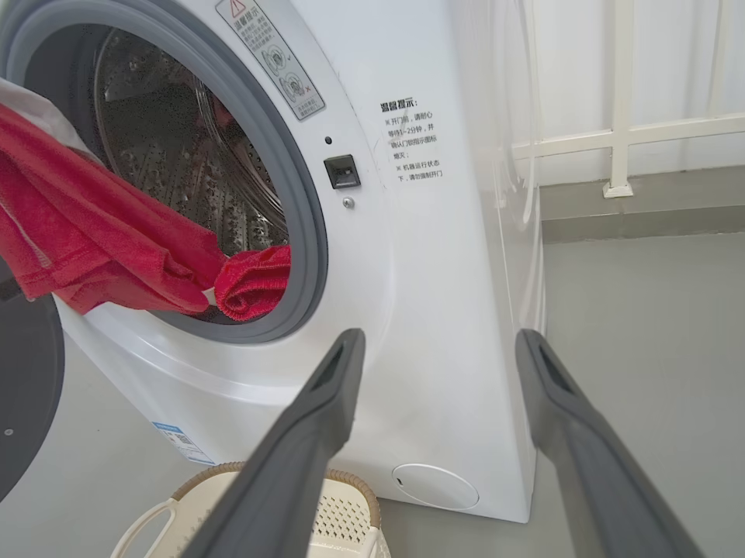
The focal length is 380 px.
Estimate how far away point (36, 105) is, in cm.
24.6
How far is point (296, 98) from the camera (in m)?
0.241
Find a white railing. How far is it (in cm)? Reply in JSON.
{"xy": [633, 136], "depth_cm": 87.7}
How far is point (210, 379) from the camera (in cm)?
46.1
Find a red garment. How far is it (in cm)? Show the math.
Location: (251, 285)
Edges: (249, 251), (260, 315)
Size in pixels = √((260 − 249)² + (315 − 251)²) = 65 px
Physical size ≈ 6.9 cm
Depth = focal length × physical size ÷ size in pixels = 380 × 6.9 ÷ 65 = 40.3 cm
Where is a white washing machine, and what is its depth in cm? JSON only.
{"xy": [371, 90], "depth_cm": 20.7}
